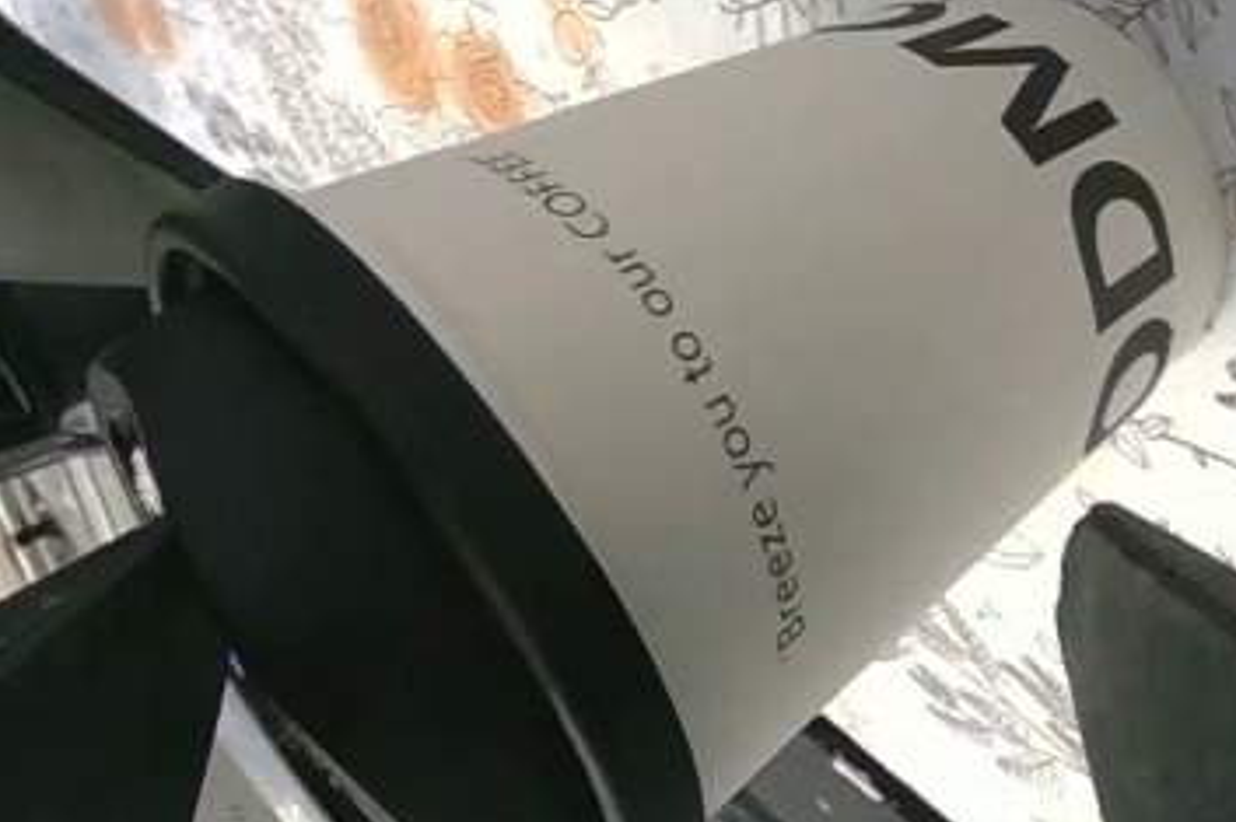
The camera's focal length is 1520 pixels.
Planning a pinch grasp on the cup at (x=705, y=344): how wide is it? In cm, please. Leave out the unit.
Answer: 6.8
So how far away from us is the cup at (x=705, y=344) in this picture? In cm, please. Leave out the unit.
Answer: 14.0
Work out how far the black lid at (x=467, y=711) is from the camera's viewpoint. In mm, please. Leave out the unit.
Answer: 127
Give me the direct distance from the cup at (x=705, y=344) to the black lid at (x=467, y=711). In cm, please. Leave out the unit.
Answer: 3.9
